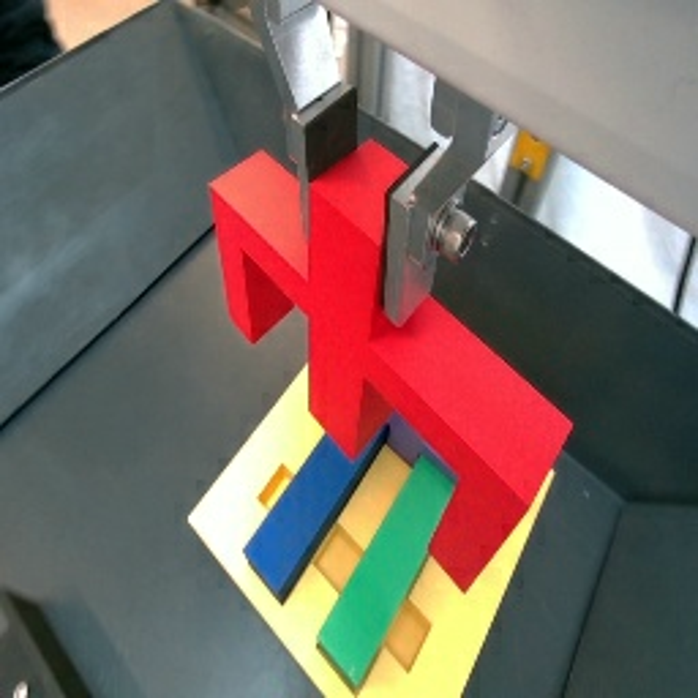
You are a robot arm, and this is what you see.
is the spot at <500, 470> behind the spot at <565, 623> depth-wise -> nope
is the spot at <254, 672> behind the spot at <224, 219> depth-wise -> yep
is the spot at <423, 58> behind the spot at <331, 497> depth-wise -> nope
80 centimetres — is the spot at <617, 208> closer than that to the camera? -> yep
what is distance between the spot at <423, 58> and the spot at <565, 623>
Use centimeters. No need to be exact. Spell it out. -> forty-two centimetres
